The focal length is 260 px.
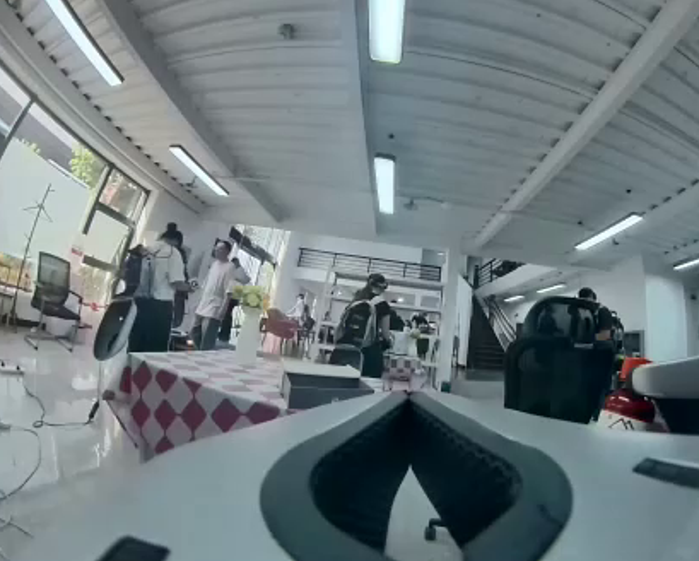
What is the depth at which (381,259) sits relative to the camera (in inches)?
204.62

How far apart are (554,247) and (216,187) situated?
6.004m

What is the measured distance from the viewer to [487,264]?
196.94 inches

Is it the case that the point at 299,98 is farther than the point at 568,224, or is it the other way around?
the point at 568,224

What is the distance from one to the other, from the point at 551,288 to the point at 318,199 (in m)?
5.201

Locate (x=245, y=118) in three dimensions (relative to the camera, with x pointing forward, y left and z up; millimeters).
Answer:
(2643, 1267, 1779)

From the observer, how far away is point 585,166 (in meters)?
1.910

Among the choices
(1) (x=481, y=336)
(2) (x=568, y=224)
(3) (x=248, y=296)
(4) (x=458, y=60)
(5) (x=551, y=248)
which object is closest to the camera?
(3) (x=248, y=296)

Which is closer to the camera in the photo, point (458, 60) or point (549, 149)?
point (458, 60)

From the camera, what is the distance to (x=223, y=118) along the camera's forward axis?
269.0cm

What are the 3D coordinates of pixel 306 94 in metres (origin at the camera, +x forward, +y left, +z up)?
(2.146, 0.485, 1.723)

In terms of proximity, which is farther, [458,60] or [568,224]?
[568,224]

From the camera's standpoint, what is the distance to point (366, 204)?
4036mm

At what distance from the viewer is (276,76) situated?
197.5cm

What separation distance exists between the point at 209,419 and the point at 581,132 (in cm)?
294.9

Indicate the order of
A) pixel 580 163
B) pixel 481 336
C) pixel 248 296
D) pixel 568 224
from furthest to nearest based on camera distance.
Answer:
pixel 481 336 → pixel 568 224 → pixel 580 163 → pixel 248 296

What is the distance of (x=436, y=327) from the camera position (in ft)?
14.258

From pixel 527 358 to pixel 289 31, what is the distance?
2520 millimetres

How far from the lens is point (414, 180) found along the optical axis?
317.6 centimetres

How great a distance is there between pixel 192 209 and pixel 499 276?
655.7cm

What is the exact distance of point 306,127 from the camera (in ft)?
8.584

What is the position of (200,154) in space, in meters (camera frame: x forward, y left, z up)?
(3.616, 2.354, 1.831)

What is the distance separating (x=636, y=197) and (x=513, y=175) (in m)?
1.867
